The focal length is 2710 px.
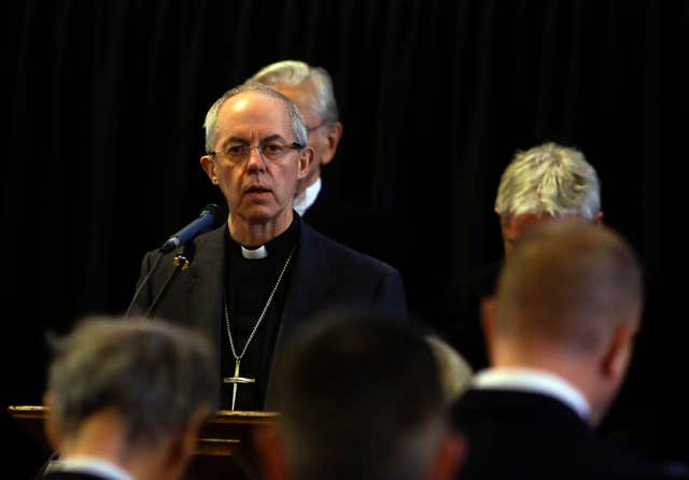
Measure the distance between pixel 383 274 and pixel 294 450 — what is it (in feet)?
16.1

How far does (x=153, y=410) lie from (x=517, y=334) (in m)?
0.66

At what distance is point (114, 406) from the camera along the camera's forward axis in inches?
176

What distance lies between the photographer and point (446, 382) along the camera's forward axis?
519 centimetres

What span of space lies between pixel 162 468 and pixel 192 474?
247cm

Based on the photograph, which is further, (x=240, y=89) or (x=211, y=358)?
(x=240, y=89)

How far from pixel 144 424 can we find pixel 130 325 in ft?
0.93

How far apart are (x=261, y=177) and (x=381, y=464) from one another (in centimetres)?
522

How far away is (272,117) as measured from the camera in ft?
30.6

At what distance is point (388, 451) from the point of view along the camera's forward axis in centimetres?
395

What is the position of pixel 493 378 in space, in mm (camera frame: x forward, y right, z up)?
(4590, 253, -234)

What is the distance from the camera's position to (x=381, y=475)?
392cm

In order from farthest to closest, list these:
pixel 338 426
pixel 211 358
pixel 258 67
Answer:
1. pixel 258 67
2. pixel 211 358
3. pixel 338 426

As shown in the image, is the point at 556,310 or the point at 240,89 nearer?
the point at 556,310

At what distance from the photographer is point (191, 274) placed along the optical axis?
9281 mm

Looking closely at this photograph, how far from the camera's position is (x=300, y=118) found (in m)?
9.52

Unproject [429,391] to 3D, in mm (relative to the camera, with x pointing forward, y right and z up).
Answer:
(4098, 128, -229)

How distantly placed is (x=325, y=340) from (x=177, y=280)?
16.8ft

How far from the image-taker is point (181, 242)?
8266 millimetres

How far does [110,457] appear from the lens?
438 cm

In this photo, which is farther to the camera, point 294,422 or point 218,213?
point 218,213

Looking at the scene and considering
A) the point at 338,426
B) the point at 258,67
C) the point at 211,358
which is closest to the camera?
the point at 338,426

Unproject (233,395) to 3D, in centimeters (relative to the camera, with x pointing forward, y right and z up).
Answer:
(857, -35, -49)
